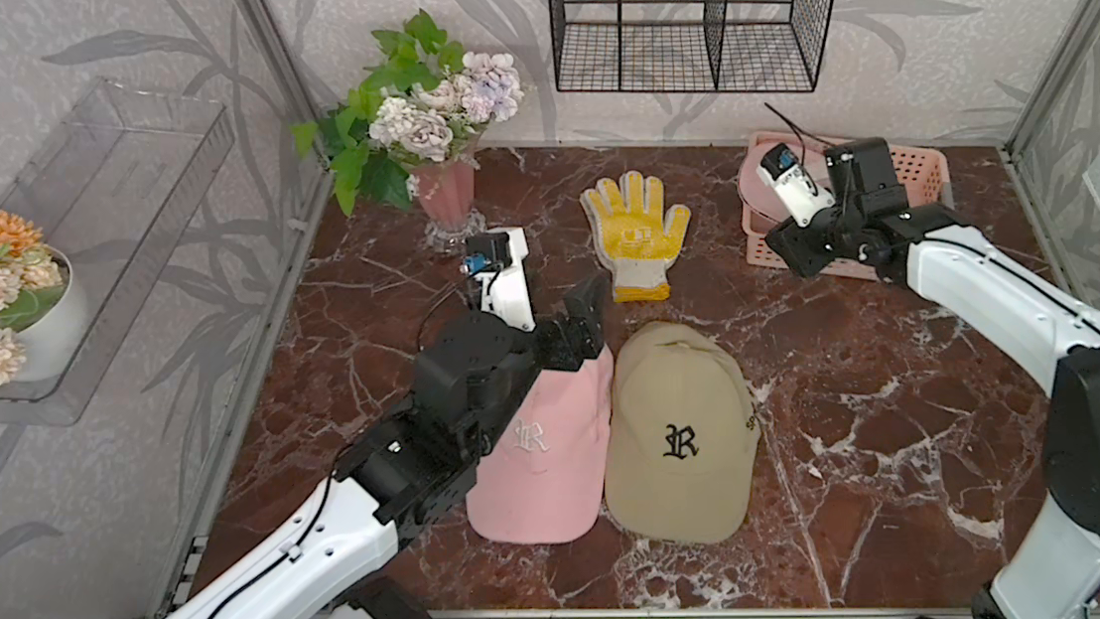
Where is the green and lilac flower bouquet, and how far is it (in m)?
(417, 118), 0.843 m
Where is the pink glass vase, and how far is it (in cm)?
(455, 225), 107.1 cm
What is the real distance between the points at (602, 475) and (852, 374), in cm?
35.4
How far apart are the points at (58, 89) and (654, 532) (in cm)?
76.3
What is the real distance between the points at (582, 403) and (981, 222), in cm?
69.9
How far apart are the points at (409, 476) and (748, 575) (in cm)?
45.0
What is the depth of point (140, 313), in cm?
65.8
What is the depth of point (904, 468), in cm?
89.0
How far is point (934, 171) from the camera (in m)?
1.119
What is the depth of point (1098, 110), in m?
1.084
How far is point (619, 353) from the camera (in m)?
0.935
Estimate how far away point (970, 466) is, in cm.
89.1
